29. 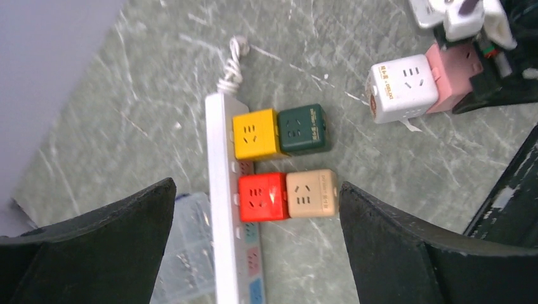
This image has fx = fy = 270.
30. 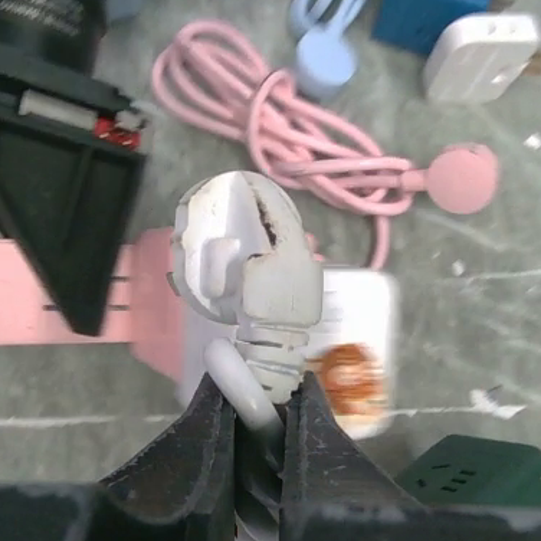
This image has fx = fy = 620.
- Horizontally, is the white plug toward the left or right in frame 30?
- right
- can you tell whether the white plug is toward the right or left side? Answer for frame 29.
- right
